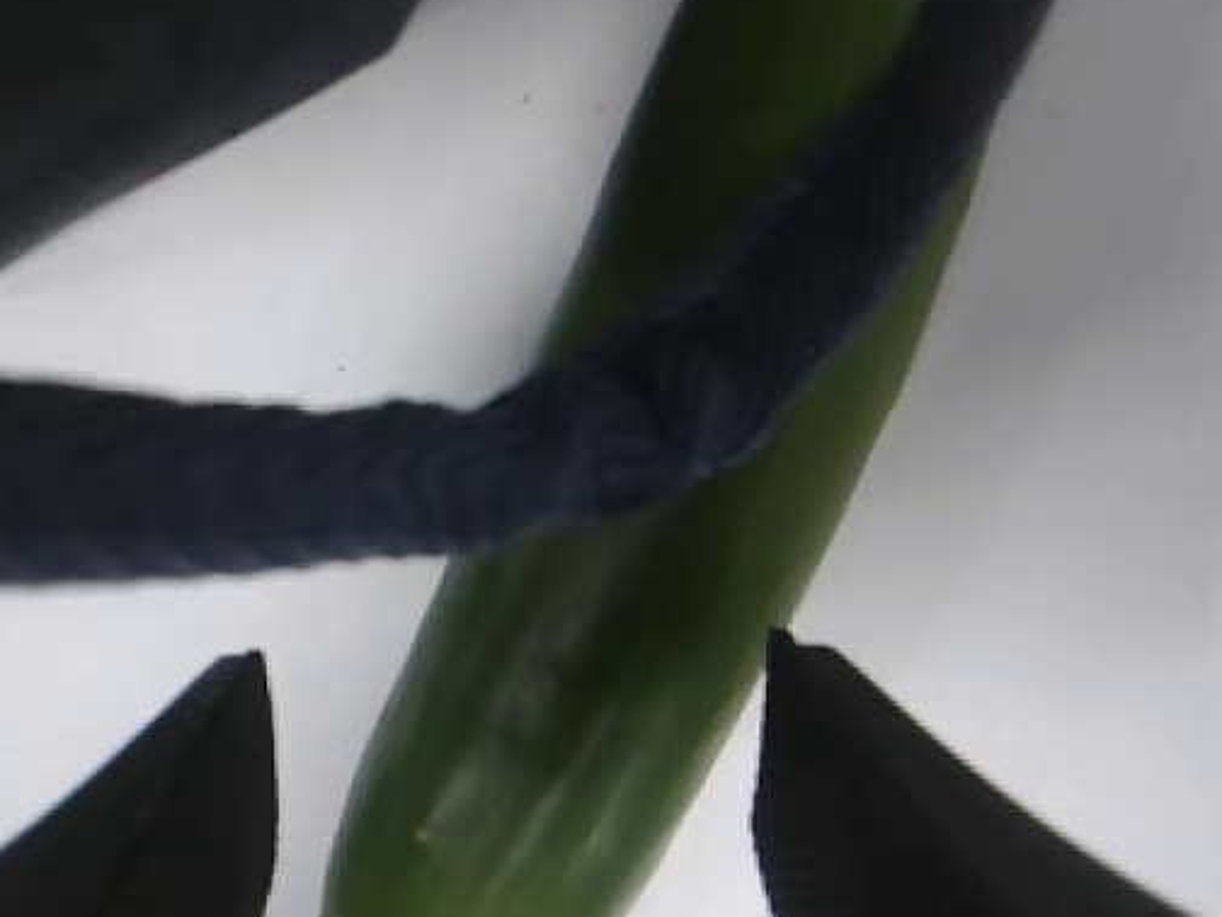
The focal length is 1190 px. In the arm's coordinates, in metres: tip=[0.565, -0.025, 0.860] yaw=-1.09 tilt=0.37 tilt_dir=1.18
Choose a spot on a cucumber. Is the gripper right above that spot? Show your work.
Cucumber: at (684, 602)
Going straight down, the gripper lands at: (556, 672)
Offset right in the picture ≈ 0.015 m
Offset up in the picture ≈ 0.009 m
Picture right, in the arm's axes = (cos(yaw), sin(yaw)) = (cos(-1.09), sin(-1.09)) = (0.462, -0.887)
Picture up, in the arm's axes = (-sin(yaw), cos(yaw)) = (0.887, 0.462)
Move = offset right × picture right + offset up × picture up = 0.015 × (0.462, -0.887) + 0.009 × (0.887, 0.462) = (0.015, -0.009) m
Goal = tip + move = (0.565, -0.025) + (0.015, -0.009) = (0.580, -0.034) m
Length of the move = √(0.015² + (-0.009)²) = 0.017 m
Lined up (within 0.02 m)? 0.017 < 0.02, so yes
